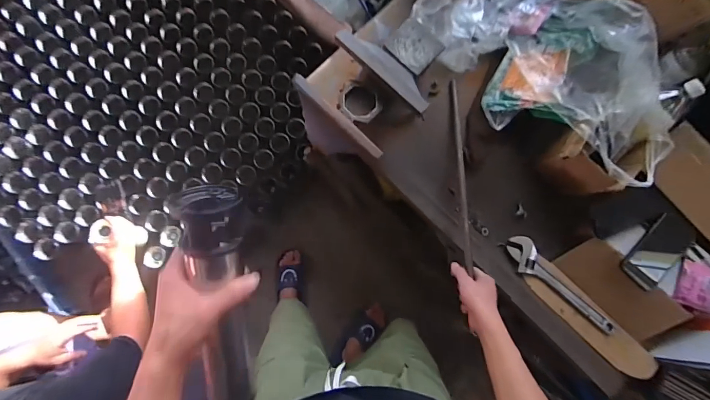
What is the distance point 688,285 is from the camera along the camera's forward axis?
776 millimetres

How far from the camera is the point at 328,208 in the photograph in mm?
1454

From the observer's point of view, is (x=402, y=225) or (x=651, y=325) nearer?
(x=651, y=325)

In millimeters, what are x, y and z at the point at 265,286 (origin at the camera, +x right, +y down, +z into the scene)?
(-351, 343, 1459)

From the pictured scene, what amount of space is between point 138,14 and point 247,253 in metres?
0.93

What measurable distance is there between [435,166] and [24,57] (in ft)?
4.67

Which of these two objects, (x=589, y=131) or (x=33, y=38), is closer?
(x=589, y=131)

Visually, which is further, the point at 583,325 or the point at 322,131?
the point at 583,325

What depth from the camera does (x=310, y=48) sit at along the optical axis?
1.30 meters

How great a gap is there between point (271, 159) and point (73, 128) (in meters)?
0.65

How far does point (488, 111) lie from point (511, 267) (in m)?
0.35

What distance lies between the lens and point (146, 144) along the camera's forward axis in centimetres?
124.9

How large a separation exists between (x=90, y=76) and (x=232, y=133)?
1.691ft

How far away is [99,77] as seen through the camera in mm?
1257

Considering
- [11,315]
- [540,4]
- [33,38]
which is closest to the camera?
[540,4]

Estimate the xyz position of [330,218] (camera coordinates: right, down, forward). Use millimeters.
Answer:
(-98, 76, 1462)

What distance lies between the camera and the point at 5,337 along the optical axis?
1.02m

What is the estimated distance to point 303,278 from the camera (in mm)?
1476

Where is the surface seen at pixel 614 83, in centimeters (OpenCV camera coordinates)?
(50.0, -22.4, 70.3)

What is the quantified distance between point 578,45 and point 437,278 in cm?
86.4

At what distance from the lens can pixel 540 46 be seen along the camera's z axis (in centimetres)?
78.5

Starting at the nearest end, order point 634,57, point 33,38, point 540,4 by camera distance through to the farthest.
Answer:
1. point 634,57
2. point 540,4
3. point 33,38

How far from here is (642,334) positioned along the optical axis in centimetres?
81.9
